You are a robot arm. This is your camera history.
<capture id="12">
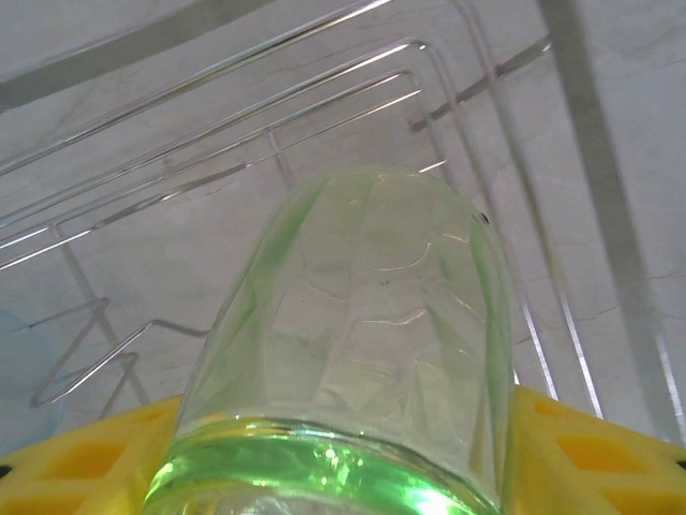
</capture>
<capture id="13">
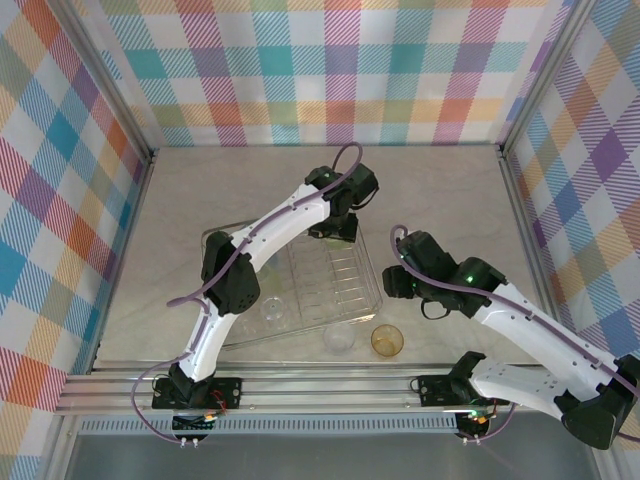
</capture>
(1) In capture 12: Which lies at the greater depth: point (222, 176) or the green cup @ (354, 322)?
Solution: point (222, 176)
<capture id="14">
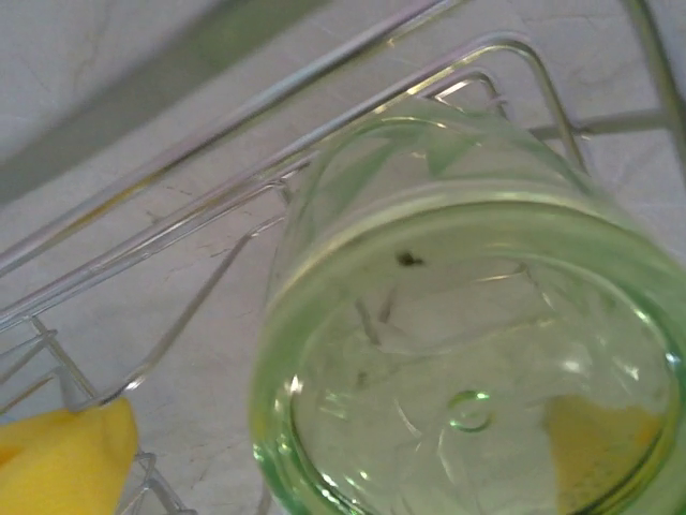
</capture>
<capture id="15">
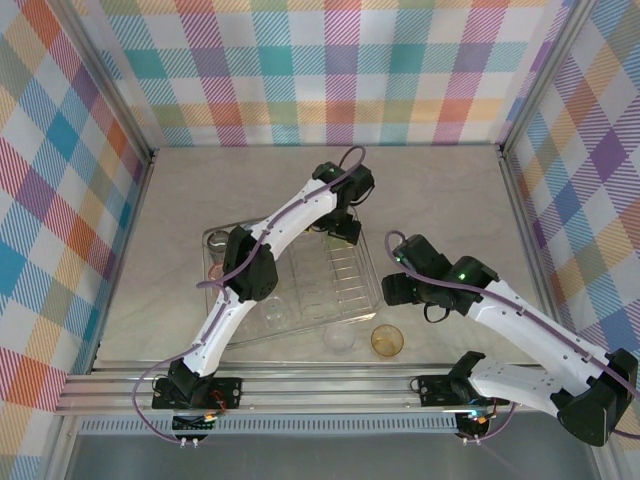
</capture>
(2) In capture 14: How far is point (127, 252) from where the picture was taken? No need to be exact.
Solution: about 168 mm
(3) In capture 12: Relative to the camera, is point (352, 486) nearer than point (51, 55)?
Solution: yes
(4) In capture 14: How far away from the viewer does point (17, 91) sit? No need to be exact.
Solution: about 151 mm
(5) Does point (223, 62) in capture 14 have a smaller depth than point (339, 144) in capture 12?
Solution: yes
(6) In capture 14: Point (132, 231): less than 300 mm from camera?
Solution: yes
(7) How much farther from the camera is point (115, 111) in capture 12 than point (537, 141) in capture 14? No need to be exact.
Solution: 70 mm
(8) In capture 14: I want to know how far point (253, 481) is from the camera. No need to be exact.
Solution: about 202 mm
